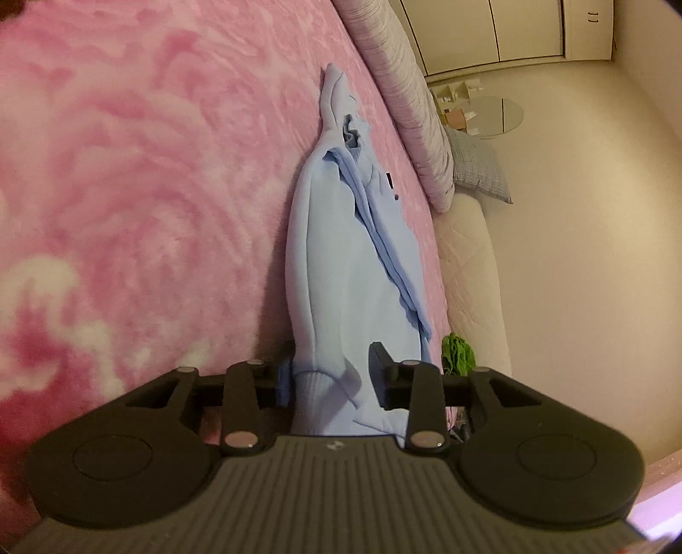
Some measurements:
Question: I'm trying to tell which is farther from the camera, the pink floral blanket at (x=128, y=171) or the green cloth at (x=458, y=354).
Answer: the green cloth

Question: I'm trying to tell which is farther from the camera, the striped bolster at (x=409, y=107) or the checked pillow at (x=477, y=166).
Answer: the checked pillow

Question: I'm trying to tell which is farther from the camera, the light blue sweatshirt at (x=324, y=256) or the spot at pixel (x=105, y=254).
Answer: the light blue sweatshirt at (x=324, y=256)

